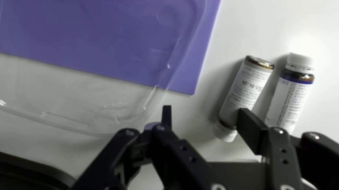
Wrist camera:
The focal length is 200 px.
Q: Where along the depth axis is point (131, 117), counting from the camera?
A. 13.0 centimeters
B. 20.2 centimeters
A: B. 20.2 centimeters
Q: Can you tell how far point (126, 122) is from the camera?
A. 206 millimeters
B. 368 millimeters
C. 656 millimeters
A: A. 206 millimeters
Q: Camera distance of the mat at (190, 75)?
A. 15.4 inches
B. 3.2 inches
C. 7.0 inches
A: C. 7.0 inches
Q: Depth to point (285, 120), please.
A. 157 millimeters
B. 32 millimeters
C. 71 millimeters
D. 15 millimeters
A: A. 157 millimeters
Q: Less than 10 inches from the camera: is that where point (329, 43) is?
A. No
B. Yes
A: B. Yes
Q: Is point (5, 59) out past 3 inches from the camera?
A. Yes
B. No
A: A. Yes
